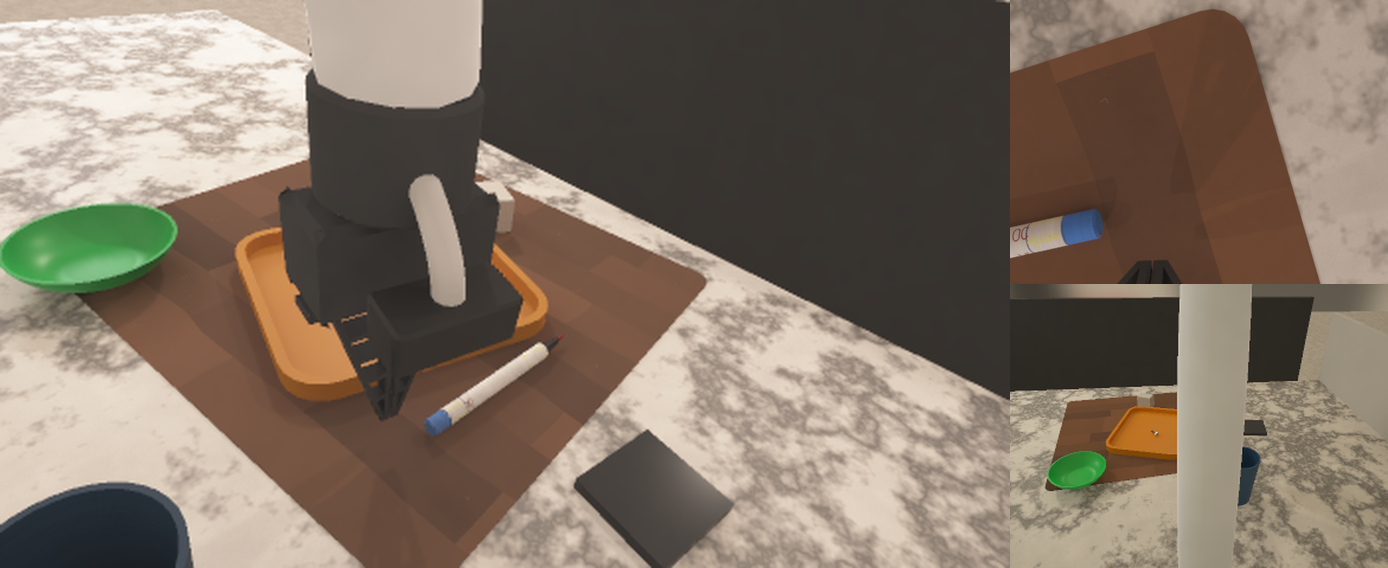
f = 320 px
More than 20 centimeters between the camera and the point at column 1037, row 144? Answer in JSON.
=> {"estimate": false}
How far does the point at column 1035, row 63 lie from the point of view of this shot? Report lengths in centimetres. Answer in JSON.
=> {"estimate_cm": 12.9}
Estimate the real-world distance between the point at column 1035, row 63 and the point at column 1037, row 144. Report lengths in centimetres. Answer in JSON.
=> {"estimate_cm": 3.5}
